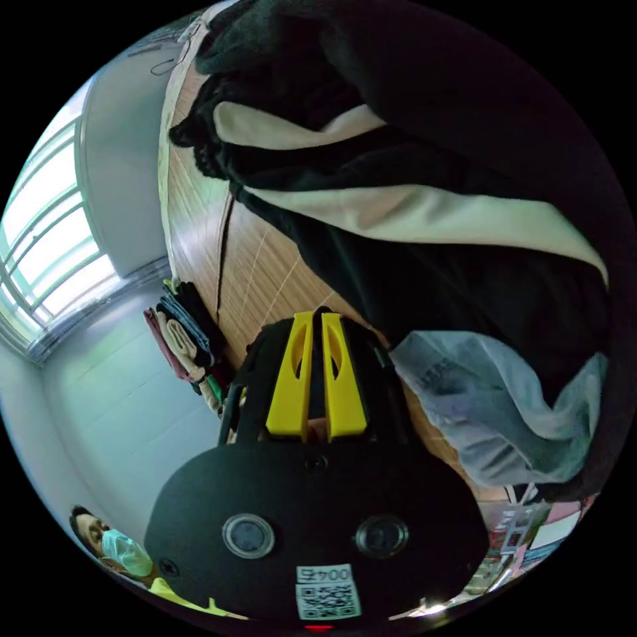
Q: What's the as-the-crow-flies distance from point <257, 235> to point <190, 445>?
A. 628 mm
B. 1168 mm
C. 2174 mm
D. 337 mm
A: C
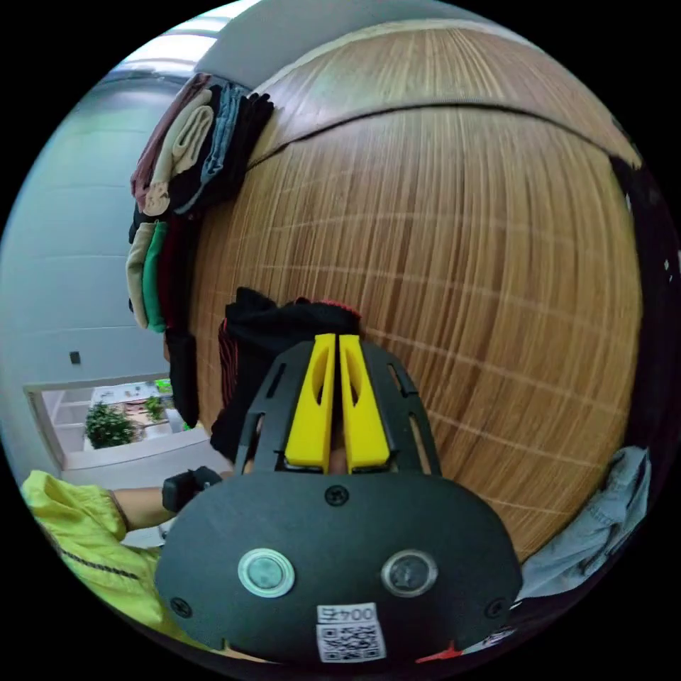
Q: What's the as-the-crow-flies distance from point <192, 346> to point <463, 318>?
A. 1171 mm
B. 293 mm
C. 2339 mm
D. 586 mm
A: D
